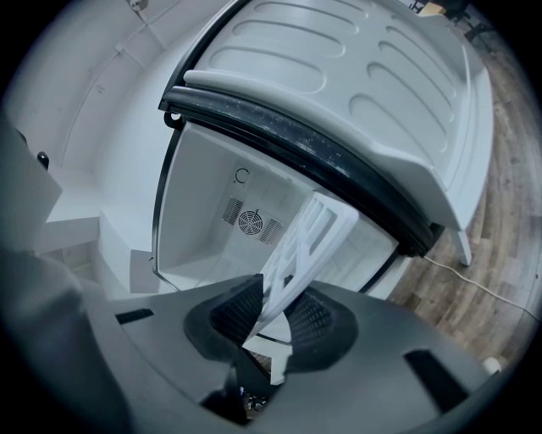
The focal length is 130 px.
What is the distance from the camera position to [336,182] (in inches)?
4.54

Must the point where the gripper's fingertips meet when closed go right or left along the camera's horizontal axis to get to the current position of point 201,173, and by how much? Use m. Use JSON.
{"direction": "left", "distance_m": 0.145}

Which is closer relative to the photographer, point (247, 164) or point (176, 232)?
point (176, 232)

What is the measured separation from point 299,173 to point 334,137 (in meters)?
0.067

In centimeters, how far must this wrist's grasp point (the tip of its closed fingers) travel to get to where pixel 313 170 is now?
10.9

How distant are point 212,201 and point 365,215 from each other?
37.1 centimetres

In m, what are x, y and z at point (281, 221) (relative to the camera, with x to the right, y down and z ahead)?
(0.031, 0.017, 0.394)

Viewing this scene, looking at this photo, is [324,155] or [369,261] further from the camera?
[369,261]

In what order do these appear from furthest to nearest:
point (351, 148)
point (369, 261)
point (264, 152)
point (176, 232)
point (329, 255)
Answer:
point (176, 232)
point (369, 261)
point (264, 152)
point (351, 148)
point (329, 255)

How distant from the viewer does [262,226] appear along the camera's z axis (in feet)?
1.327

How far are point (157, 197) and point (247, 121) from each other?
228mm

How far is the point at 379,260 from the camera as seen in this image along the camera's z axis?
0.579 feet

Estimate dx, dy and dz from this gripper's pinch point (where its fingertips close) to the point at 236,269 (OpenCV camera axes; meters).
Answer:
(-0.117, 0.138, 0.318)

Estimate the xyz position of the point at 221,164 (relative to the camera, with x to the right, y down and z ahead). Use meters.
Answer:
(-0.124, -0.130, 0.292)

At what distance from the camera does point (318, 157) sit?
101mm

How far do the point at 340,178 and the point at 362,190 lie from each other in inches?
0.94

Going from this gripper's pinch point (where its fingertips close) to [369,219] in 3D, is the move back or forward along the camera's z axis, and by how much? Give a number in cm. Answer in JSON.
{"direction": "forward", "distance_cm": 5.3}

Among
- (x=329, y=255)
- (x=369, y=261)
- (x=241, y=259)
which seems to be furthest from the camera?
(x=241, y=259)

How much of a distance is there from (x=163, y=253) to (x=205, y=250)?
174mm

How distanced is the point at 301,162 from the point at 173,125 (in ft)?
0.688

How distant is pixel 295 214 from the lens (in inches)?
15.07

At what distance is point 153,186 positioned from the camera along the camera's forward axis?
552 mm

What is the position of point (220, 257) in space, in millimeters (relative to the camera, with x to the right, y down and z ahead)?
(-185, 149, 433)

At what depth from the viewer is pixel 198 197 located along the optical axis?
0.940 feet

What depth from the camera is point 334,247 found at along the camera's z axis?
0.213ft

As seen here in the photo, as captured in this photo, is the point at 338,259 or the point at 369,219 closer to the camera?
the point at 369,219

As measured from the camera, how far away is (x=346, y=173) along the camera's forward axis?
0.332 feet
